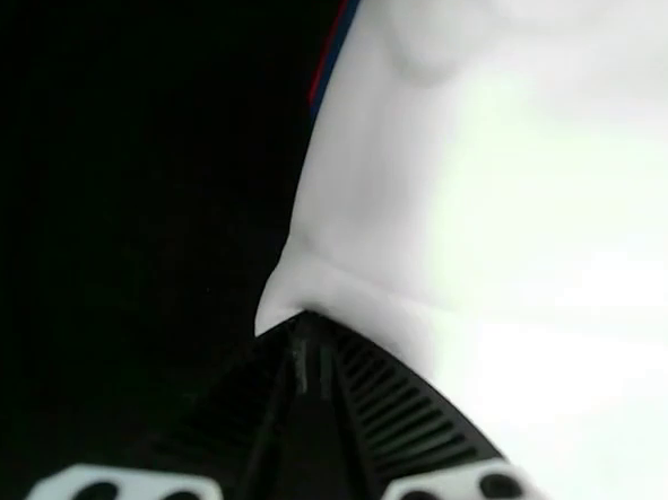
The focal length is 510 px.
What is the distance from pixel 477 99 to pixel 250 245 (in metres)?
0.094

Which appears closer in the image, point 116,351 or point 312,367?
point 312,367

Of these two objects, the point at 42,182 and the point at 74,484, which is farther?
the point at 42,182

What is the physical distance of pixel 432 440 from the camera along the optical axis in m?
0.089

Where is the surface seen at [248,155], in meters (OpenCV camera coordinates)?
(-0.029, -0.032, 0.174)

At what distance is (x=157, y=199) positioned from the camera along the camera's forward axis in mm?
176

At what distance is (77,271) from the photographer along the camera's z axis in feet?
0.596

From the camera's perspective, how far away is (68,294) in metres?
0.184

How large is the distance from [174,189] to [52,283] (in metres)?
0.056

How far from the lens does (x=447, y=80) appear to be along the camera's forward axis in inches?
4.84

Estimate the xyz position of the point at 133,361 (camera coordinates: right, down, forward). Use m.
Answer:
(-0.075, 0.042, 0.193)

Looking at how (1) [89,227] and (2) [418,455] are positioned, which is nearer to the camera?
(2) [418,455]

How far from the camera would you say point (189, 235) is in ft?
0.593

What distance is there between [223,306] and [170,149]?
0.059 m

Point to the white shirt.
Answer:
[508,207]

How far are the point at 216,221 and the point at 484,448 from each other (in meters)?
0.122

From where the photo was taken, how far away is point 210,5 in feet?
0.523

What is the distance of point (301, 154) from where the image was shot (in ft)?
0.571
